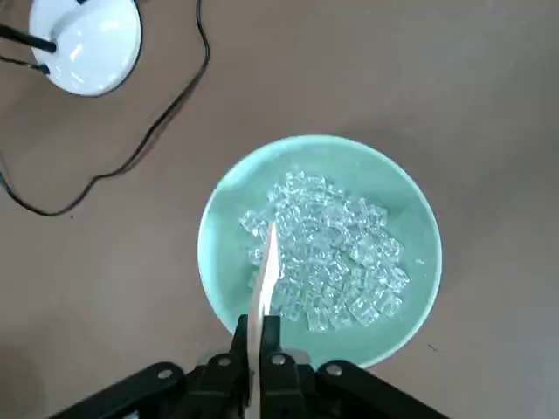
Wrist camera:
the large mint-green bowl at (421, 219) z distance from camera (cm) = 26.6
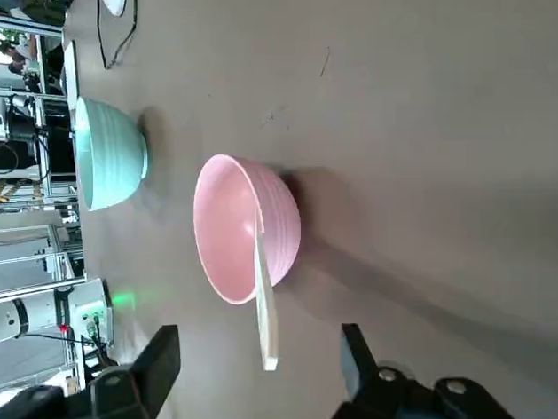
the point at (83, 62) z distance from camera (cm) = 112.7
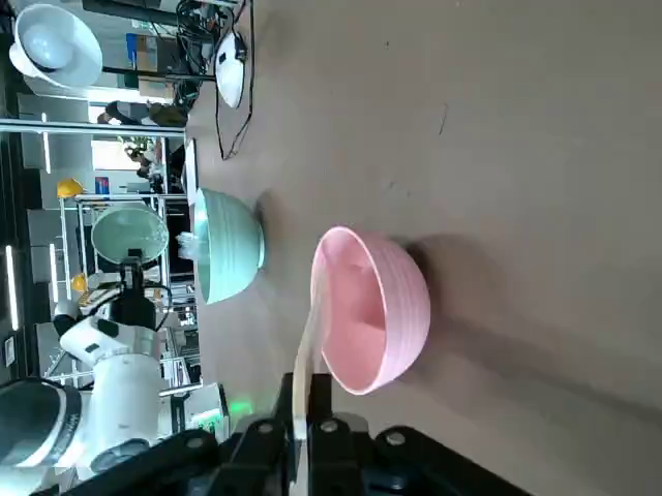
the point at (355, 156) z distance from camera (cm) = 37.5
